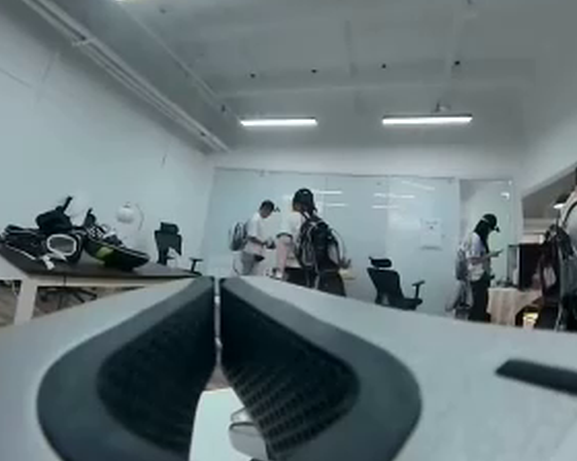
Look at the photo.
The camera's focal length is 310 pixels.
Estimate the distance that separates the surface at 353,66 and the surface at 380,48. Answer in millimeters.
570 mm
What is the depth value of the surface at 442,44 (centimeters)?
336.3 cm
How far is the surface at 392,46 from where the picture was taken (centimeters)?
350.6 cm
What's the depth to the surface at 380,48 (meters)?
3.560 m
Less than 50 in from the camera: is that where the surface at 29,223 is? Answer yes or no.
no
